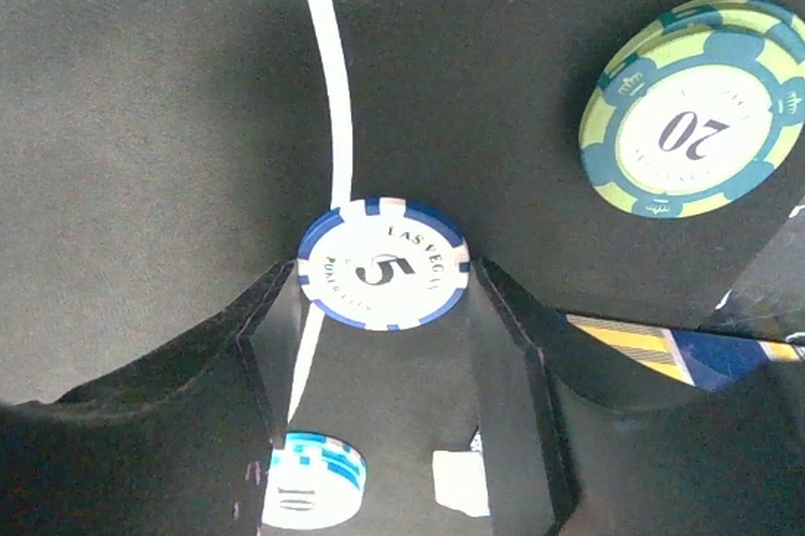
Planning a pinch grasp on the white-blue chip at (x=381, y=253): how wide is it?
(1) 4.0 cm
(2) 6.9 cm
1
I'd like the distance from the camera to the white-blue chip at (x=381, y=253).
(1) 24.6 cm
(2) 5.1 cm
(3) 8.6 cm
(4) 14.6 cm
4
